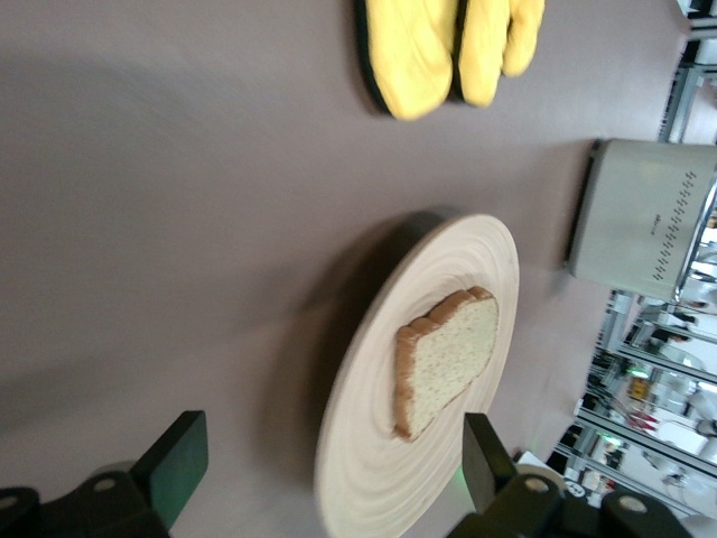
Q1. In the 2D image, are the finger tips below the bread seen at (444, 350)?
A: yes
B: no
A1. A

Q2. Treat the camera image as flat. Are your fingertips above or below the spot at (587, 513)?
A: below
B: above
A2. B

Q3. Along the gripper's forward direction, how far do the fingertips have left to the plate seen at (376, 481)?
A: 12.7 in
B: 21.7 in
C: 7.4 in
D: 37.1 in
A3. C

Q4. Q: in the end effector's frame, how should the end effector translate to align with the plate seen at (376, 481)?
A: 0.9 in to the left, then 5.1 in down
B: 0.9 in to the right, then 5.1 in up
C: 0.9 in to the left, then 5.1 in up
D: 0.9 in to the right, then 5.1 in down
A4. D

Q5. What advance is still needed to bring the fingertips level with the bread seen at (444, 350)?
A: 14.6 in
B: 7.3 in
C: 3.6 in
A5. B

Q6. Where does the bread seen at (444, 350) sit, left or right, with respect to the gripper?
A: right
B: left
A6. A

